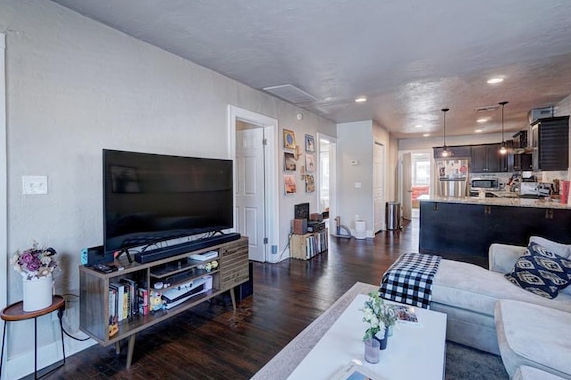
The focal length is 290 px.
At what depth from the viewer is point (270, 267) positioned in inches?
167

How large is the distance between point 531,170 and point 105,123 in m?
6.82

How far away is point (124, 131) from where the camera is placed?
7.92ft

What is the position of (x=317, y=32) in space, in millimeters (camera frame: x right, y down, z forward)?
(269, -1330, 2437)

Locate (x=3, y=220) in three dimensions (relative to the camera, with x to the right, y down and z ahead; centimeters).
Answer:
(-176, 19, 178)

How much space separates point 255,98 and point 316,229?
234 centimetres

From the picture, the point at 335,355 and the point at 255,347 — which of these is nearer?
the point at 335,355

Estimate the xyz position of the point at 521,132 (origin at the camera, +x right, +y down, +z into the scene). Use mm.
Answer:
(4786, -1173, 5955)

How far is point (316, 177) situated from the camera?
551cm

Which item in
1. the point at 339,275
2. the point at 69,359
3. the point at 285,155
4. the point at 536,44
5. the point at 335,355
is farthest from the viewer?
the point at 285,155

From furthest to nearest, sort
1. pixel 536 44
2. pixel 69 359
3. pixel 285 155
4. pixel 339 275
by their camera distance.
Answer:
pixel 285 155 > pixel 339 275 > pixel 536 44 > pixel 69 359

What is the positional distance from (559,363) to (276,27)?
2.72 m

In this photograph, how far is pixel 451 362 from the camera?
81.2 inches

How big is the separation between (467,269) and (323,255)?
8.17ft

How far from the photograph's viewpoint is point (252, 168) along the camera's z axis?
4.42 m

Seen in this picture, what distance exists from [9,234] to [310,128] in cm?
443

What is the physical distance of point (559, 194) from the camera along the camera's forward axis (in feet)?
15.9

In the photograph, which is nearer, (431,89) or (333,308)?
(333,308)

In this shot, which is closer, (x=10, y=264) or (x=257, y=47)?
(x=10, y=264)

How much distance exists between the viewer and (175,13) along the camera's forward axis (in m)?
2.13

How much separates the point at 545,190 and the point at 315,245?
13.7ft

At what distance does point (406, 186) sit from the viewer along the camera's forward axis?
9162mm

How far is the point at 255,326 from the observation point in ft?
8.37
